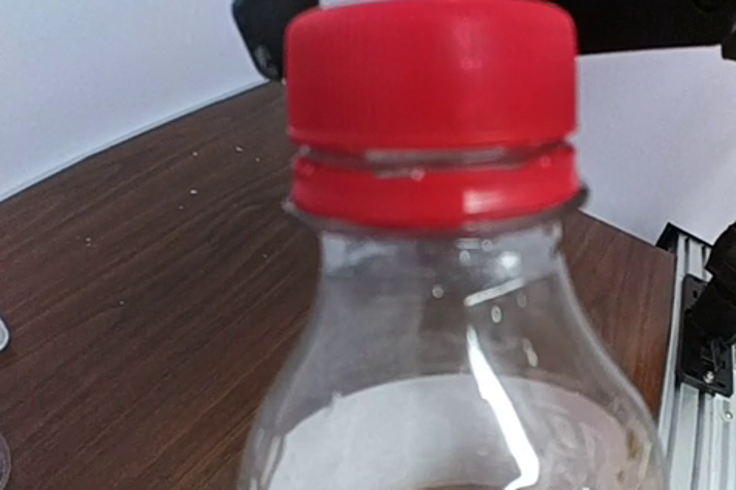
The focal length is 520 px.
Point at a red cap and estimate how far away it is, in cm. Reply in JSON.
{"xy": [458, 74], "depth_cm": 5.0}
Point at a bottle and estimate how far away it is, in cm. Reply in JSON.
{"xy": [452, 433], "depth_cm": 5.6}
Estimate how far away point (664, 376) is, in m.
0.485
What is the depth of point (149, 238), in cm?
46.3
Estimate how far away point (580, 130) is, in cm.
73.5
